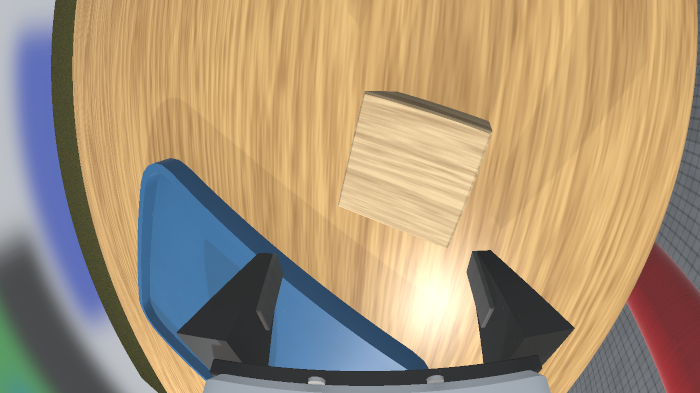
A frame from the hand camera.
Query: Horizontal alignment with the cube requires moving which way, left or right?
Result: Compared with the jaws, the cube is off to the right.
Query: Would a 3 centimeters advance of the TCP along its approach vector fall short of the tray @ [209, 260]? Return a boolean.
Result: True
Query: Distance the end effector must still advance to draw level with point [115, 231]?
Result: Depth-wise, along the approach, point [115, 231] lies in front of the fingers by 11.1 centimeters.
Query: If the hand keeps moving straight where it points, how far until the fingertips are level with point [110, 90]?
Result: Counting only the direction the gripper points, point [110, 90] is ahead of the jaw tips by 13.3 centimeters.
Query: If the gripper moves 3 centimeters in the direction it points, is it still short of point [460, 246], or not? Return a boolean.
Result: False
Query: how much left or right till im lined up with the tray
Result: Measured left/right from the fingertips, the tray sits 12.0 centimeters left.
